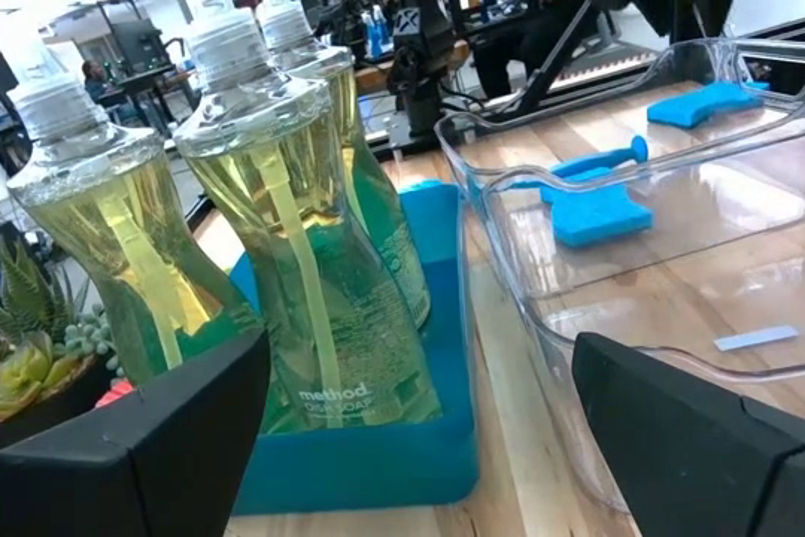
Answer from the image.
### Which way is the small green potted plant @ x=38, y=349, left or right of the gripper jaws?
left

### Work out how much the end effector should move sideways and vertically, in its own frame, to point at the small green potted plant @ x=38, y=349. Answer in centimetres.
left: 25.7 cm, then down: 11.0 cm

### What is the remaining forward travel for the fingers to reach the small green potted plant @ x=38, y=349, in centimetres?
about 20.0 cm

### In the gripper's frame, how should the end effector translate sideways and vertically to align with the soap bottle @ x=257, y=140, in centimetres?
left: 5.6 cm, then up: 4.1 cm

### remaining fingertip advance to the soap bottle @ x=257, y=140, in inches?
about 3.0 in

